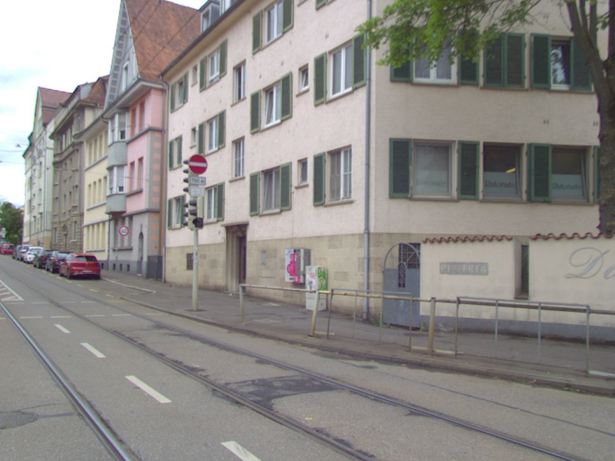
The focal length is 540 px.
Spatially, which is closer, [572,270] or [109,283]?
[572,270]

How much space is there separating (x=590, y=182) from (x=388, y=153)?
18.6 ft

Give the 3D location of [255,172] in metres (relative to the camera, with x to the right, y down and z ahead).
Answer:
(-1.93, -2.02, 19.67)

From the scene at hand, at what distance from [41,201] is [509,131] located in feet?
206

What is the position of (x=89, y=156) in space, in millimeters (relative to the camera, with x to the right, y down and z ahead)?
(-17916, -5933, 43667)

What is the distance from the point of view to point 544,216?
14.8 metres

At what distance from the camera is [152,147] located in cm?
3055

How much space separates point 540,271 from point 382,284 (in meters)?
4.18

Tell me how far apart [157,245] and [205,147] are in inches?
355

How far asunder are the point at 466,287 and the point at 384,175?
3.73 meters

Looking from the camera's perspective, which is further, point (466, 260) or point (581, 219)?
point (581, 219)

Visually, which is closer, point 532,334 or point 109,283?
point 532,334

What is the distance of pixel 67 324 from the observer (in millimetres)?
13033

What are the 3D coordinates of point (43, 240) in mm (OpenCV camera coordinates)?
(-31989, 1143, 63636)

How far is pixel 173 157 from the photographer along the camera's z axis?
88.4 ft

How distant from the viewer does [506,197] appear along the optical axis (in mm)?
14795

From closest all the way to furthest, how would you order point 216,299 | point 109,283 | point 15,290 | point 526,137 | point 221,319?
point 221,319 → point 526,137 → point 216,299 → point 15,290 → point 109,283

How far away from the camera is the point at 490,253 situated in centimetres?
1153

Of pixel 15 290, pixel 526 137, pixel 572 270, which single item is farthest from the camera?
pixel 15 290

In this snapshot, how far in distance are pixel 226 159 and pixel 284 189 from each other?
489 cm

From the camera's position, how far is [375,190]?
14154 mm

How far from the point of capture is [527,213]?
14.8 meters

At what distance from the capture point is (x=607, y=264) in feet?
32.7
